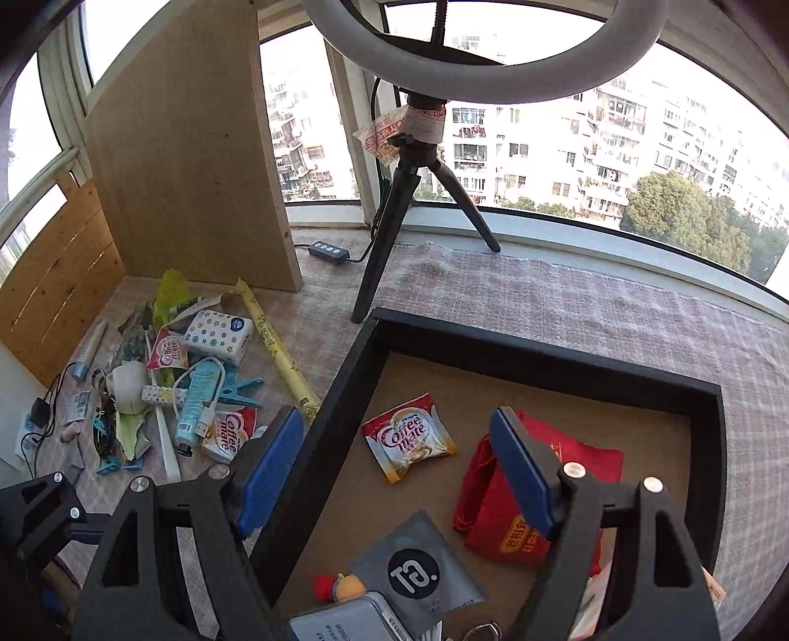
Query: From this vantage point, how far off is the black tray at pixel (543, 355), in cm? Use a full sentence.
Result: The estimated depth of the black tray at pixel (543, 355) from the camera is 21.6cm.
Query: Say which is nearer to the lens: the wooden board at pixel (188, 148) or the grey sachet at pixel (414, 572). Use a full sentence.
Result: Depth-wise, of the wooden board at pixel (188, 148) and the grey sachet at pixel (414, 572), the nearer is the grey sachet.
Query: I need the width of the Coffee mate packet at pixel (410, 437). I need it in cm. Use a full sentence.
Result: The width of the Coffee mate packet at pixel (410, 437) is 6.0cm.
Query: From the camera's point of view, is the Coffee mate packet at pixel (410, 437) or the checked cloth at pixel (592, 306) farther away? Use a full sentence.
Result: Of the checked cloth at pixel (592, 306) and the Coffee mate packet at pixel (410, 437), the more remote from the camera is the checked cloth.
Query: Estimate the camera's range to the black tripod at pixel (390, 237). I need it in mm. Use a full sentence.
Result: Seen from the camera, the black tripod at pixel (390, 237) lies at a depth of 265mm.
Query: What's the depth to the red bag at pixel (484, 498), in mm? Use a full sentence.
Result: In this image, the depth of the red bag at pixel (484, 498) is roughly 174mm.
